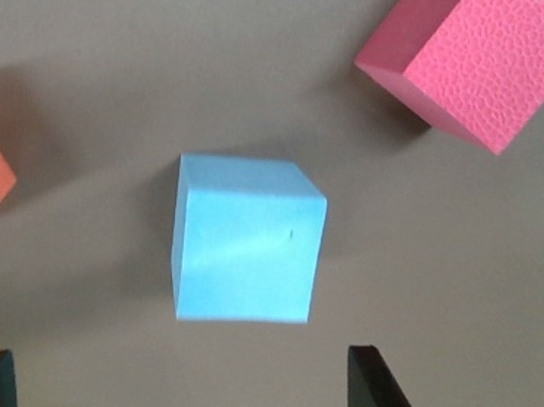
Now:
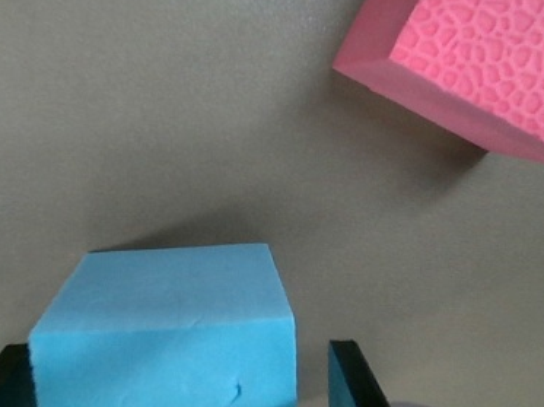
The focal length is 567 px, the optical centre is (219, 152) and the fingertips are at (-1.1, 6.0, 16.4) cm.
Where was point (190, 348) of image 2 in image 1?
[271, 209]
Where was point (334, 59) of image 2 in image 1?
[356, 57]
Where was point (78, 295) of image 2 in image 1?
[198, 175]
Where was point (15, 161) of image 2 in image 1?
[146, 89]
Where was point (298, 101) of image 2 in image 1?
[328, 78]
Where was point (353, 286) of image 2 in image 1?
[339, 195]
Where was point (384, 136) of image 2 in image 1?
[375, 109]
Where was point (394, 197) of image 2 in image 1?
[373, 146]
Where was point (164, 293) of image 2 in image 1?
[248, 180]
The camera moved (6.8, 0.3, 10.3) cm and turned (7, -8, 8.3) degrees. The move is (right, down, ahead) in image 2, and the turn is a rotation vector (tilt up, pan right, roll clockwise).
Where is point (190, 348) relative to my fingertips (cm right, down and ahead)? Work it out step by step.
In image 1: (271, 209)
Lens distortion: small
With the camera's turn undone = (271, 209) rotated by (-7, 8, -8.3) degrees = (367, 268)
Parallax in x = 367 − 190 = 177 px
Pixels from centre = 367 − 219 = 148 px
Depth = (focal length × move right − pixels from centre × move ahead) ÷ parallax = (567 × 6.8 − 148 × 10.3) ÷ 177 = (3855.6 − 1524.4) ÷ 177 = 2331.2 ÷ 177 = 13.2 cm
Right of the camera = (x − centre x) × depth ÷ focal length = (190 − 219) × 13.2 ÷ 567 = -0.7 cm
Down from the camera = (y − centre y) × depth ÷ focal length = (348 − 152) × 13.2 ÷ 567 = 4.6 cm
Offset = (right, down, depth) − fingertips = (-0.7, 4.6, 13.2) − (-1.1, 6.0, 16.4) = (0.4, -1.4, -3.2) cm
Between the fingers? maybe
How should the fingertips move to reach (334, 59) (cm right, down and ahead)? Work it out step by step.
In image 1: (356, 57)
Lens distortion: small
With the camera's turn undone = (356, 57) rotated by (-7, 8, -8.3) degrees = (429, 99)
Parallax in x = 429 − 334 = 95 px
Pixels from centre = 429 − 219 = 210 px
Depth = (focal length × move right − pixels from centre × move ahead) ÷ parallax = (567 × 6.8 − 210 × 10.3) ÷ 95 = (3855.6 − 2163) ÷ 95 = 1692.6 ÷ 95 = 17.8 cm
Right of the camera = (x − centre x) × depth ÷ focal length = (334 − 219) × 17.8 ÷ 567 = 3.6 cm
Down from the camera = (y − centre y) × depth ÷ focal length = (59 − 152) × 17.8 ÷ 567 = -2.9 cm
Offset = (right, down, depth) − fingertips = (3.6, -2.9, 17.8) − (-1.1, 6.0, 16.4) = (4.7, -8.9, 1.4) cm
Between the fingers? no
